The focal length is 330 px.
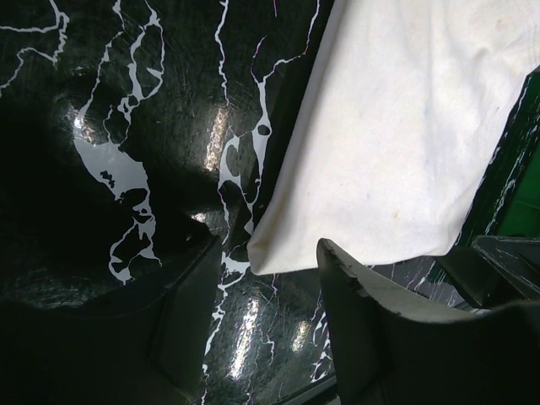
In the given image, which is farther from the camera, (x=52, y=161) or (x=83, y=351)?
(x=52, y=161)

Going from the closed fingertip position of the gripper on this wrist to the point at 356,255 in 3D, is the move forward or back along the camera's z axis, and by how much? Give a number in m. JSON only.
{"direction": "forward", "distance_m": 0.056}

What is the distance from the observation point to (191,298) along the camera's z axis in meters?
0.103

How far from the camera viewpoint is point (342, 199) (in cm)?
17.8

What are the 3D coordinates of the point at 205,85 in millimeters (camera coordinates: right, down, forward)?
(-24, -44, 121)

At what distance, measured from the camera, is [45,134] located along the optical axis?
0.095 meters

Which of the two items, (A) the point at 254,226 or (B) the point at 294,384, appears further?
(B) the point at 294,384

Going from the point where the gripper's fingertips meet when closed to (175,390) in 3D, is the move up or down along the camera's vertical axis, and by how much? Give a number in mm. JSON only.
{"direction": "down", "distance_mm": 31}

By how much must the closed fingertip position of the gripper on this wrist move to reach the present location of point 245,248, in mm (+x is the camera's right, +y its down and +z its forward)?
(-11, 3, 18)

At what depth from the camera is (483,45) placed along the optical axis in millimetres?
206

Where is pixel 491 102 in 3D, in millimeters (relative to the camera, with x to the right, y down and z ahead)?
(177, -83, 261)

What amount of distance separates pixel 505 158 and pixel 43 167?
0.472m

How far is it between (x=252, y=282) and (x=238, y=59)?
11.3cm

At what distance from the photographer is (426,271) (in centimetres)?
36.7

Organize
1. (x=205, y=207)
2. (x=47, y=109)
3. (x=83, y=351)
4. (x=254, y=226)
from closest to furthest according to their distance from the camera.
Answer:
(x=83, y=351)
(x=47, y=109)
(x=205, y=207)
(x=254, y=226)

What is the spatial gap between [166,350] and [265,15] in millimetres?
120

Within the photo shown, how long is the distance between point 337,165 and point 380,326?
107 millimetres

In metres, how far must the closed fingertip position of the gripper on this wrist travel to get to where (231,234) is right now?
0.020

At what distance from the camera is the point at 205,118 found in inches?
4.96

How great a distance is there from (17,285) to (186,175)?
67 millimetres

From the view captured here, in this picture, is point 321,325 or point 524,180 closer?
point 321,325

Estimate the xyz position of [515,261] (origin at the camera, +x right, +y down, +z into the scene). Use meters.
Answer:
(0.208, 0.048, 0.278)

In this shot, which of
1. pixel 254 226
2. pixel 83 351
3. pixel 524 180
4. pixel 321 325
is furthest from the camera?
pixel 524 180

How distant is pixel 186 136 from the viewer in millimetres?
124

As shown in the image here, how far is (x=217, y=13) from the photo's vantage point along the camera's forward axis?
114 millimetres

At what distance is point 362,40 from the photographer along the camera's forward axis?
0.142 meters

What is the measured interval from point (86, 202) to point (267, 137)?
0.078 metres
